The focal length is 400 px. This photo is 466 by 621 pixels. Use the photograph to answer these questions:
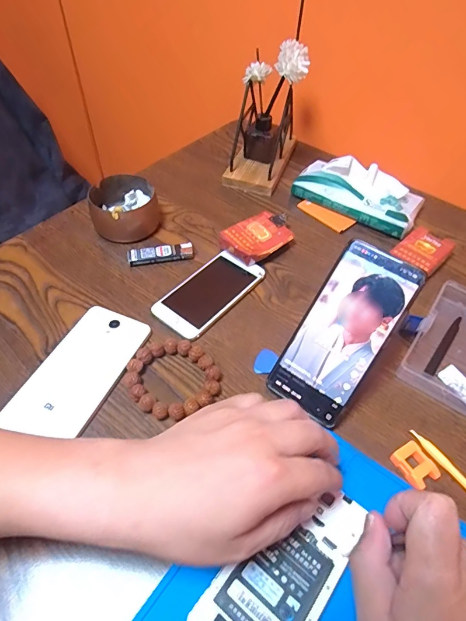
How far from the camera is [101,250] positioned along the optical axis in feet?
1.675

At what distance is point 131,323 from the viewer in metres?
0.427

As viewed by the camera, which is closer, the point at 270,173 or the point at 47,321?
the point at 47,321

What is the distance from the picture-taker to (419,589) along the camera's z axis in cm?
18.8

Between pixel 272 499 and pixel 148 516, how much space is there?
7.1cm

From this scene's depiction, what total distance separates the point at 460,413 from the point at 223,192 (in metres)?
0.433

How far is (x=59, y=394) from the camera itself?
1.213 feet

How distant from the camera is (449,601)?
0.594 ft

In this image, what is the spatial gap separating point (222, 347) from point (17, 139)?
82.8cm

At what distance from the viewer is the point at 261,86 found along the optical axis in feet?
1.919

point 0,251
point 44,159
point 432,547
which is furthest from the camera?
point 44,159

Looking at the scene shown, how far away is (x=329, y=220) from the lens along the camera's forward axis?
57.6cm

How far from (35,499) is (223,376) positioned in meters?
0.206

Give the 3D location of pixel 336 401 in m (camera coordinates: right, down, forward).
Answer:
(0.094, 0.082, 0.358)

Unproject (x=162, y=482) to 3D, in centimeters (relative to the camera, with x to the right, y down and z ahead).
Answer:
(-4.1, 10.0, 23.0)

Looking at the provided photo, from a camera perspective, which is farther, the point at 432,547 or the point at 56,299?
the point at 56,299

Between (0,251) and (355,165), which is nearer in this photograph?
(0,251)

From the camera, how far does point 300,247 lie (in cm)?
52.9

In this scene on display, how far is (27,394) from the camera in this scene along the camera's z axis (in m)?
0.367

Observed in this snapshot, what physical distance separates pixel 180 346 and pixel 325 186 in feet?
1.090

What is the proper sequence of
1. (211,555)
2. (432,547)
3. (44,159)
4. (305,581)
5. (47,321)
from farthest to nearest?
(44,159)
(47,321)
(305,581)
(211,555)
(432,547)

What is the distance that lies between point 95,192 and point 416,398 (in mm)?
454

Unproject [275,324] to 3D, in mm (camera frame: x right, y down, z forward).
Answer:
(48, 15, 443)
